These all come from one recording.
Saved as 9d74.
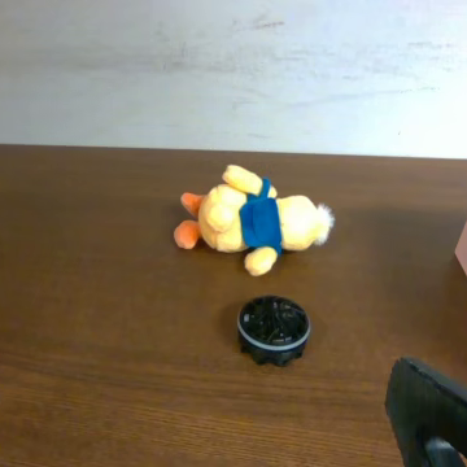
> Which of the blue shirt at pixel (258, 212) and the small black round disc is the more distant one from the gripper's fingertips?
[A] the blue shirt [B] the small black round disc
A
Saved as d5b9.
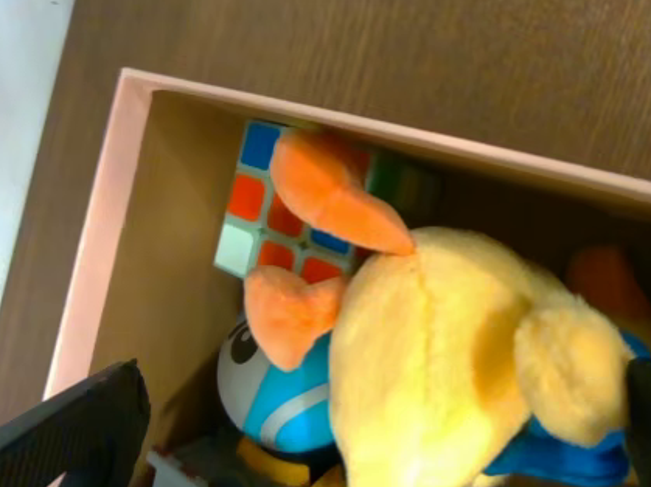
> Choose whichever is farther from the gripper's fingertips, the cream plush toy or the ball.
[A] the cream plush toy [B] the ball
B
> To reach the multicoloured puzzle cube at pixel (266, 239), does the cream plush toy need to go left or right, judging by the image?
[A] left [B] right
A
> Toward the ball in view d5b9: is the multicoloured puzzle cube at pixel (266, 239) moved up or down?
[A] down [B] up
A
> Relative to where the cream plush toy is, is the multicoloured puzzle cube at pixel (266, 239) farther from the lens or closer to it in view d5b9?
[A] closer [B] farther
B
